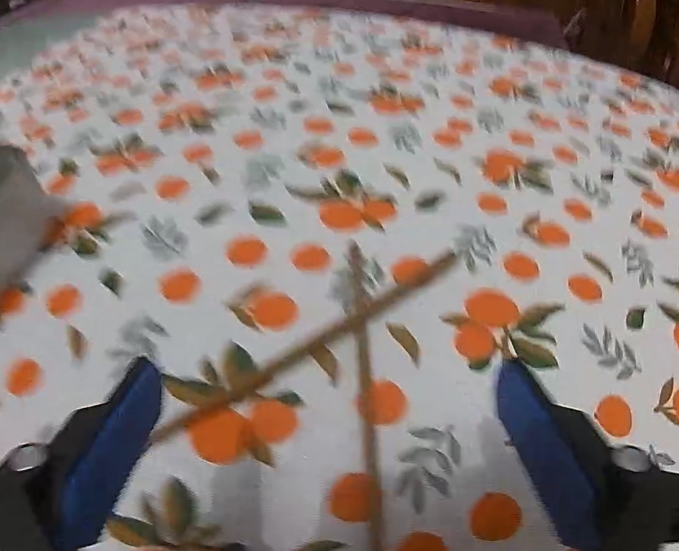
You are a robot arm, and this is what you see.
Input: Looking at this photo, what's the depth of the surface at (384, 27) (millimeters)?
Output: 491 mm.
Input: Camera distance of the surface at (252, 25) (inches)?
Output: 19 in.
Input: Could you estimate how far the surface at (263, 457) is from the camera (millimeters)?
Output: 169 mm.
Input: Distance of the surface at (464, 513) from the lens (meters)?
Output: 0.15 m.
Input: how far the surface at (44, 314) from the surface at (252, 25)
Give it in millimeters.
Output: 440 mm.
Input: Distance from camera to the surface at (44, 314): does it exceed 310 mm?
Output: No.
